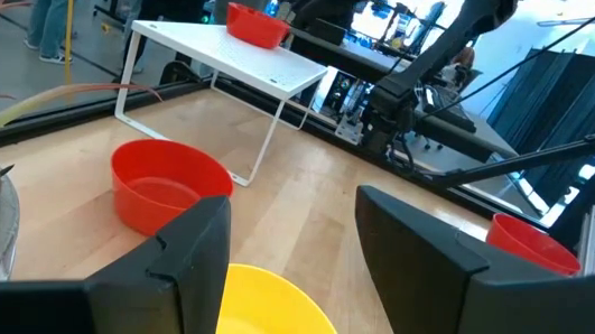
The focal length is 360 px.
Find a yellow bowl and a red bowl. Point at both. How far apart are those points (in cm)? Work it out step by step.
Yellow bowl: pixel (267, 306), depth ≈ 26.5 cm
Red bowl: pixel (254, 27), depth ≈ 61.0 cm
Difference in the image plane ≈ 30.7 cm
Depth difference = 61.0 − 26.5 = 34.5 cm
Total distance = √(difference in the image plane² + depth difference²) = √(30.7² + 34.5²) = 46.2 cm
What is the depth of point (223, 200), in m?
0.10
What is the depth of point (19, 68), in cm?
221.0
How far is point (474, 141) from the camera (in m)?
1.05
